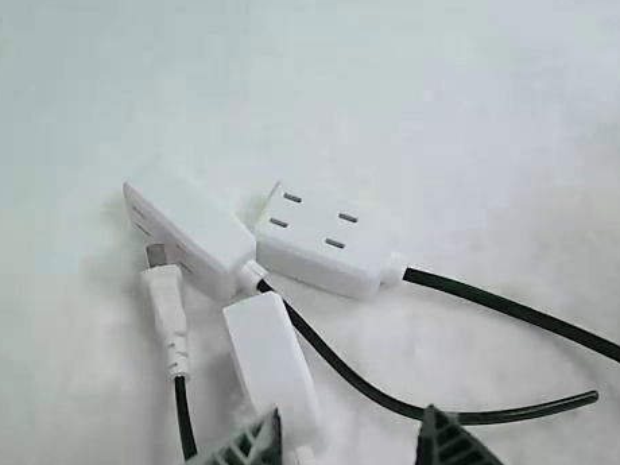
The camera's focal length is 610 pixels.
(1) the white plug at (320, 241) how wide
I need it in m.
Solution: 0.029m, roughly.
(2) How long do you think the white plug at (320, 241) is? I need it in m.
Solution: Estimated 0.048m.
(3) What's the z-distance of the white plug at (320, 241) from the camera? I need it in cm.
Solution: Estimated at 19.1cm.
